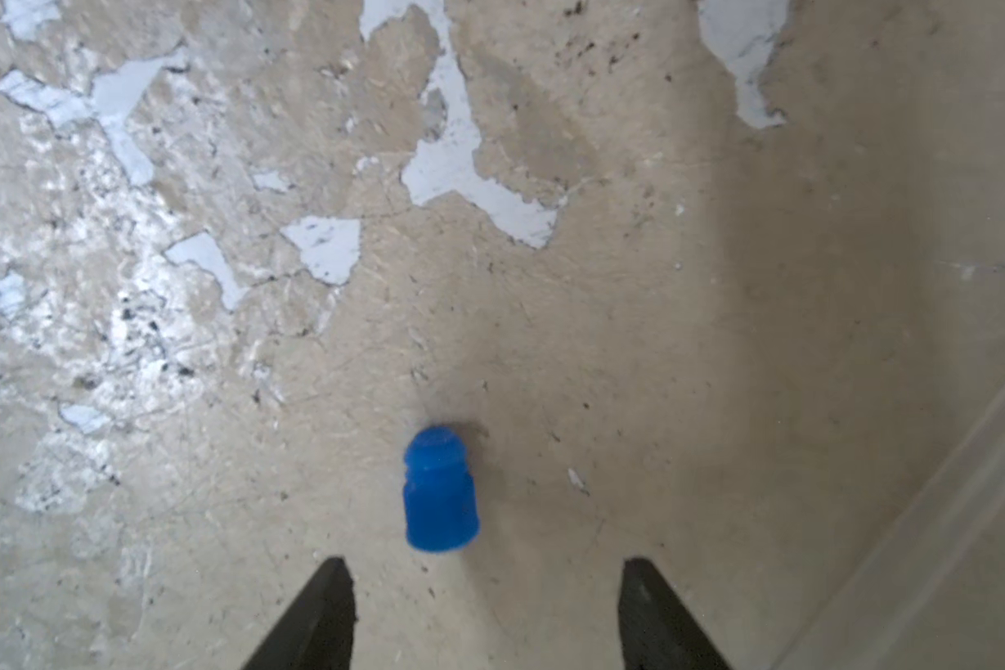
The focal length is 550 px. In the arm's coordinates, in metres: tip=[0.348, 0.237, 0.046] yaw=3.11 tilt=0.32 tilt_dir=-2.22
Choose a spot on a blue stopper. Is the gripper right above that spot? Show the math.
Blue stopper: at (441, 492)
Where the gripper would land: (469, 516)
Gap right in the image ~ -0.006 m
Gap up in the image ~ 0.005 m
Image right, in the arm's axes = (cos(yaw), sin(yaw)) = (cos(3.11), sin(3.11)) = (-1.000, 0.032)
Image up, in the arm's axes = (-sin(yaw), cos(yaw)) = (-0.032, -1.000)
Move = gap right * image right + gap up * image up = -0.006 * (-1.000, 0.032) + 0.005 * (-0.032, -1.000) = (0.006, -0.005) m
New position = tip + move = (0.348, 0.237) + (0.006, -0.005) = (0.354, 0.232) m
Distance to move = sqrt(0.006**2 + (-0.005)**2) = 0.008 m
Lined up (within 0.02 m)? 0.008 < 0.02, so yes
